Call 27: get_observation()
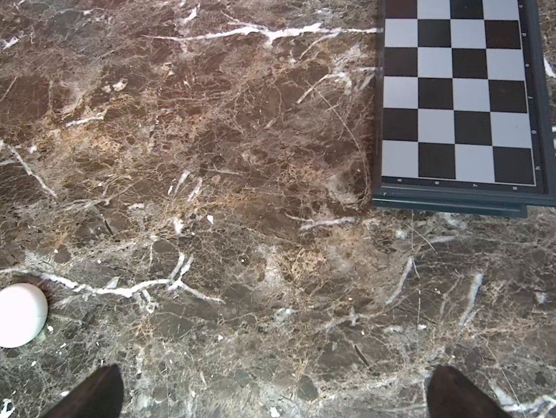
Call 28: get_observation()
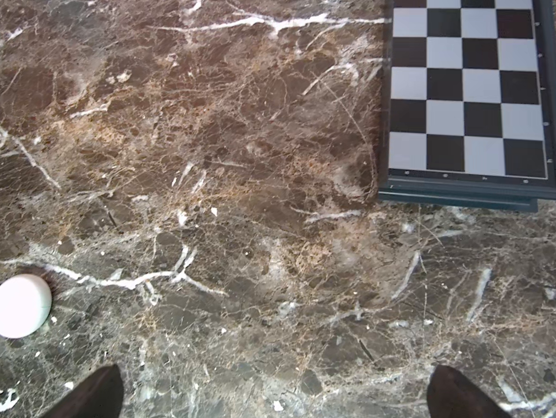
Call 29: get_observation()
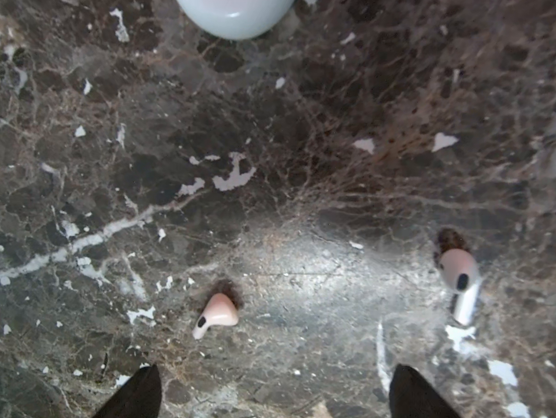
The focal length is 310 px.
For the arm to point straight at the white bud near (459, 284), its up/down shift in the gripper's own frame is 0.5 in up.
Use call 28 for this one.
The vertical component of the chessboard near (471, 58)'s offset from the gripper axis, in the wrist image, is 3.0 in up.
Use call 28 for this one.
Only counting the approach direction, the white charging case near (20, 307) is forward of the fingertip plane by 5.5 in.
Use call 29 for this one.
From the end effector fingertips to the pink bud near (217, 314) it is 2.3 in.
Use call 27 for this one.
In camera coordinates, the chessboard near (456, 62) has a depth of 10.1 in.
